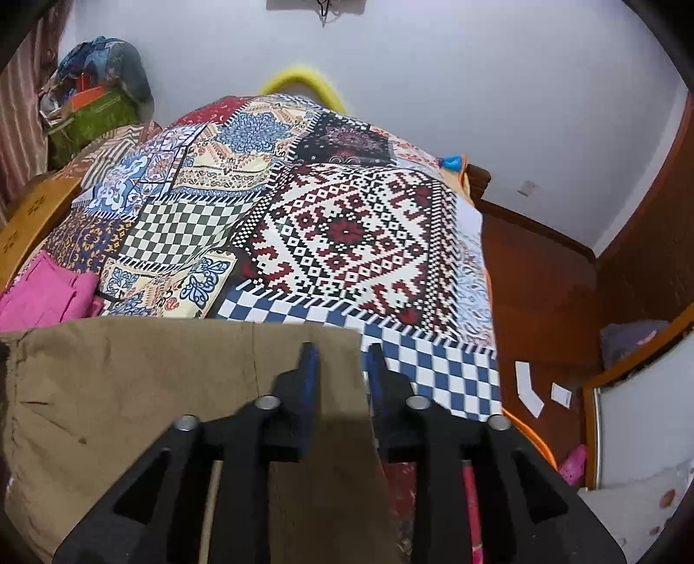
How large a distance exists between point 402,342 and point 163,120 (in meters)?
1.742

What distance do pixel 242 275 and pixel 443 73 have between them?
121.5cm

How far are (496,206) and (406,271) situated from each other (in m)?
1.420

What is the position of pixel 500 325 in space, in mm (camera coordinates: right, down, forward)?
(635, 148, 914)

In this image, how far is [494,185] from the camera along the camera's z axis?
1.218 meters

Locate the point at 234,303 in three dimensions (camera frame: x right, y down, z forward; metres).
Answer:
(-0.078, 0.011, 0.190)

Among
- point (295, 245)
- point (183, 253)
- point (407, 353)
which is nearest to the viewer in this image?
point (407, 353)

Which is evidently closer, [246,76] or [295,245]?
[295,245]

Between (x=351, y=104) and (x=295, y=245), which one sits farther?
(x=351, y=104)

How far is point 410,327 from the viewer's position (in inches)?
8.09

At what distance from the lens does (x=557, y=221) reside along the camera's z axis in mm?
1262

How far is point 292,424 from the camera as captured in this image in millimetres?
70

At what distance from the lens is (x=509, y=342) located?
2.871 feet

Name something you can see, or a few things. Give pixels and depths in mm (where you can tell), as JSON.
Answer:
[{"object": "wooden panelling", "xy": [642, 226]}, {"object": "patterned bedspread", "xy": [347, 226], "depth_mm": 251}]

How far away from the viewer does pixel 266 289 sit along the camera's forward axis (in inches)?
8.08

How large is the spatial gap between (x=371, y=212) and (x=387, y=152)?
201 millimetres

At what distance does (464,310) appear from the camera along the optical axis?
0.746 feet

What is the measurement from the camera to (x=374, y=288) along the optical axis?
0.219 meters
